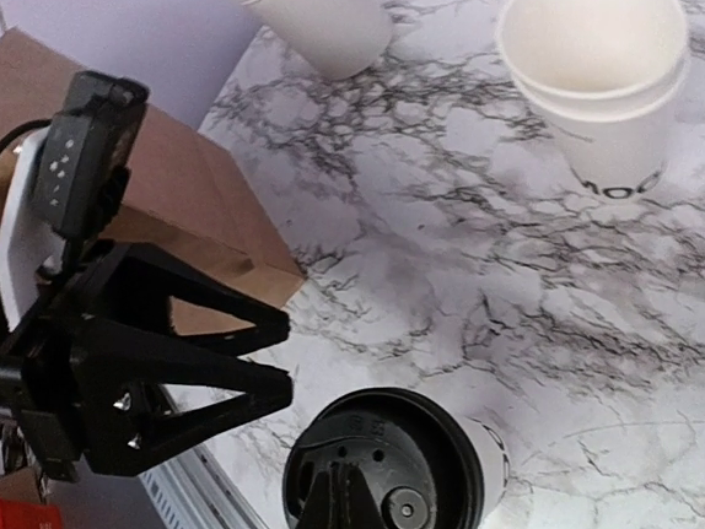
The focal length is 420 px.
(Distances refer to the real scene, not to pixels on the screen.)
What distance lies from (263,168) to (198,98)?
11.23 inches

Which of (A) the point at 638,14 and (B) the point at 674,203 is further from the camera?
(B) the point at 674,203

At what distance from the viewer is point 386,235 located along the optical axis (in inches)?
13.05

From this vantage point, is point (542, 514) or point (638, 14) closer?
point (638, 14)

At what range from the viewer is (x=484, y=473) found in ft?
0.467

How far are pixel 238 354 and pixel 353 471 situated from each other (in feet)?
0.380

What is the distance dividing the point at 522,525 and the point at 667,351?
13.0 centimetres

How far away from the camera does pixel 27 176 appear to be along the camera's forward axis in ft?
0.340

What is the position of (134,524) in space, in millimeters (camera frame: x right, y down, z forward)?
(-271, 327, 414)

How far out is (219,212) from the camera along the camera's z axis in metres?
0.336

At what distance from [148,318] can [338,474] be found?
0.127 meters

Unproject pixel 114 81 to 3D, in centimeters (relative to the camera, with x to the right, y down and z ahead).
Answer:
(-7.4, -5.8, 11.1)

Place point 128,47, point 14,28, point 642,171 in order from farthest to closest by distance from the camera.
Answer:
point 128,47 > point 14,28 > point 642,171

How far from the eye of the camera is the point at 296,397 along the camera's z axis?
0.333 metres

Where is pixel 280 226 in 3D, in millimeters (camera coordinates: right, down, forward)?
(-70, -37, 410)

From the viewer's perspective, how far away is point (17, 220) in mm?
108

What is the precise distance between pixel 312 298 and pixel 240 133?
11.11 inches

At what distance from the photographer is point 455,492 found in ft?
0.433

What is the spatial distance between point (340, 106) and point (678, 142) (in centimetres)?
31.4

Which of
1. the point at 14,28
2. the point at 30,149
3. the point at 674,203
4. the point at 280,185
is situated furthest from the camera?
the point at 280,185

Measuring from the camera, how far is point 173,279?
0.170 metres

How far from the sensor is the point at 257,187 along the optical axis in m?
0.457

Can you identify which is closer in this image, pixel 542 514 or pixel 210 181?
pixel 542 514
